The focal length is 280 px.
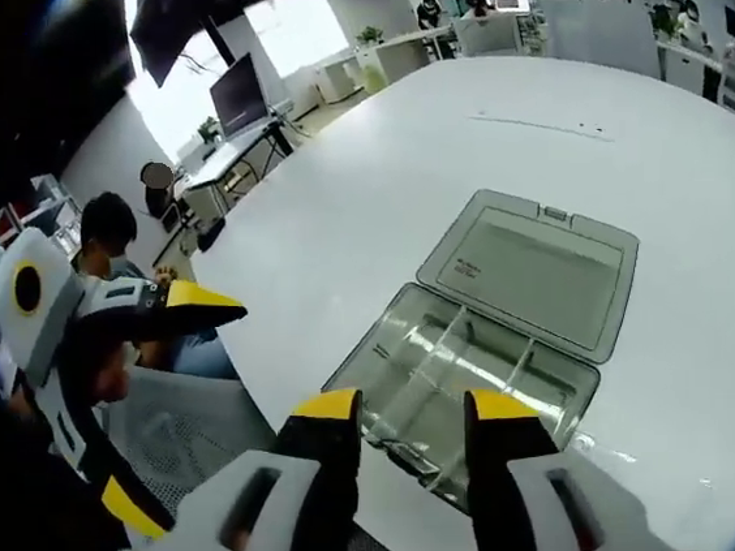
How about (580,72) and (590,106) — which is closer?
(590,106)

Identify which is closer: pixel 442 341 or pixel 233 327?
pixel 442 341

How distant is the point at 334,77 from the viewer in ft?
11.875

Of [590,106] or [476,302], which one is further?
[590,106]

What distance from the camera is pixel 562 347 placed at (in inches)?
5.44

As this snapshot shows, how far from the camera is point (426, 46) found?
118.23 inches

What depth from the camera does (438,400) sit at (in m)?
0.197

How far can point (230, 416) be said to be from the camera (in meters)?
0.248

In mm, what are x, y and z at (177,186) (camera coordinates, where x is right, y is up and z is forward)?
(-1788, 788, 2007)

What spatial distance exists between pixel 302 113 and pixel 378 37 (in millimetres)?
1850

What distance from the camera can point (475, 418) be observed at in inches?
3.10

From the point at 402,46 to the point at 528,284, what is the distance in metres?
4.281

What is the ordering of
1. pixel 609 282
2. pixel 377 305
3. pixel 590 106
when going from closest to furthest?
pixel 609 282 → pixel 377 305 → pixel 590 106

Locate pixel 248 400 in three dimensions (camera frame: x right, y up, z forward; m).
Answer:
(-0.148, -0.149, 0.286)

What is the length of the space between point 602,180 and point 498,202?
175mm

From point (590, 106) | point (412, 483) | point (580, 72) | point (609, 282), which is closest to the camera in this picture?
point (609, 282)

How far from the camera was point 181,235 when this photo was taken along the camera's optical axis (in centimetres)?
355.1

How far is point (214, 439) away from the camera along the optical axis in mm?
206

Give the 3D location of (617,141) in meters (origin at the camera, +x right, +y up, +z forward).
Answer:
(0.382, 0.214, 0.255)

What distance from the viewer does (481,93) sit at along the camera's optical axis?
0.510 meters

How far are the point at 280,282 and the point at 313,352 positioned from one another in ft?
0.446

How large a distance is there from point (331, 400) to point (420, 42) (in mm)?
4622

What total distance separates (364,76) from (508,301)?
433.4 centimetres
